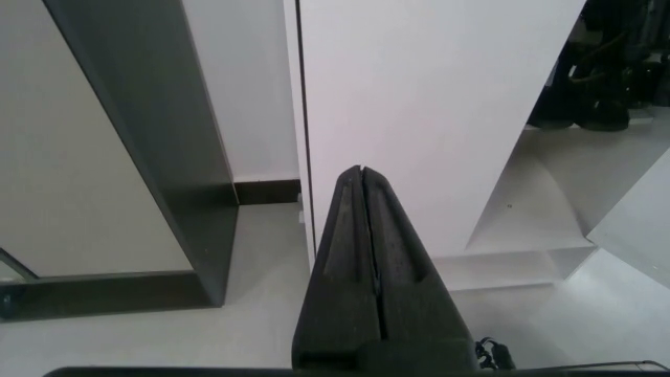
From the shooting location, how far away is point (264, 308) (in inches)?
18.95

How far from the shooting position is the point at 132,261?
0.39 meters

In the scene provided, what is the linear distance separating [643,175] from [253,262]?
508 millimetres

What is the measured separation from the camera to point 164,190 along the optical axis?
0.32 metres

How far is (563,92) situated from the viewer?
35.7cm

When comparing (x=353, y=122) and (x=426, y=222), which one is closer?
(x=353, y=122)

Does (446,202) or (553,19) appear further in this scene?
(446,202)

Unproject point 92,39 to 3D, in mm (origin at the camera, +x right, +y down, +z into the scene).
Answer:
(-162, -103, 226)

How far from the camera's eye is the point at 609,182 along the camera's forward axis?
403 mm

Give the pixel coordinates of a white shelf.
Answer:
[586, 157]

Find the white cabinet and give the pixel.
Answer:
(544, 266)

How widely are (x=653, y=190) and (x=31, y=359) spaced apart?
76.8 centimetres

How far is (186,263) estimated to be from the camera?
397mm

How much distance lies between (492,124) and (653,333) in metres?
0.43

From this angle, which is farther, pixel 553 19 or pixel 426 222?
pixel 426 222

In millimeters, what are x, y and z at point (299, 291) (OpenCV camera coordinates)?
(-51, 145, 500)

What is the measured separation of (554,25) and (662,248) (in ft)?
1.01

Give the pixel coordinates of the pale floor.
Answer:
(262, 246)

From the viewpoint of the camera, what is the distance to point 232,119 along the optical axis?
499mm

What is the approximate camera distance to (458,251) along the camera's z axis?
0.42 meters
